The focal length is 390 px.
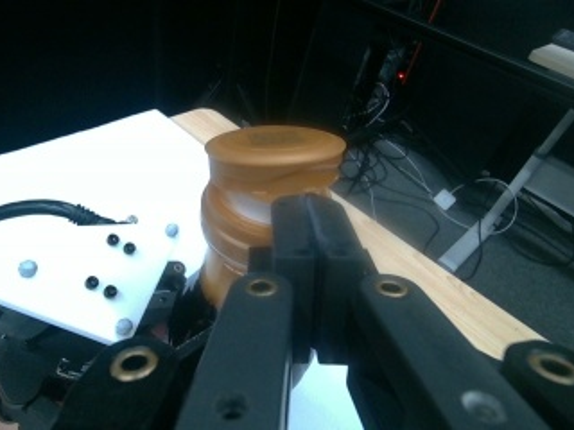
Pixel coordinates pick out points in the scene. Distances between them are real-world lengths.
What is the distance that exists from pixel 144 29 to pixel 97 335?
3.722 feet

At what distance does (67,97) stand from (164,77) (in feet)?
1.038

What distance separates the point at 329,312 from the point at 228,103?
4.735ft

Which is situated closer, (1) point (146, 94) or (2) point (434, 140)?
(1) point (146, 94)

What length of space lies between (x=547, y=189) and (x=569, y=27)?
570 mm

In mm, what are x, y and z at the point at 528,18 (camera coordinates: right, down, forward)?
(905, -739, 1487)

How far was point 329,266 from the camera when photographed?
77 millimetres

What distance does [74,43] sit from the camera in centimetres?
91.5

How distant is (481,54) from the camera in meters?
0.880

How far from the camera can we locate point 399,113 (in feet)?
6.428

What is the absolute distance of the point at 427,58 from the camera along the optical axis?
5.812ft

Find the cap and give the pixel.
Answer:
(273,169)

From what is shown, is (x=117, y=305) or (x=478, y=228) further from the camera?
(x=478, y=228)

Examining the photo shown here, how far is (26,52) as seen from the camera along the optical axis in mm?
840

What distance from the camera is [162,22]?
42.75 inches

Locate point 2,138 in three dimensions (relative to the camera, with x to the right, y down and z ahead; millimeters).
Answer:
(-688, -185, 895)

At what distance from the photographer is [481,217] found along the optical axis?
165.8cm

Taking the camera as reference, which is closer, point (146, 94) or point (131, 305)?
point (131, 305)
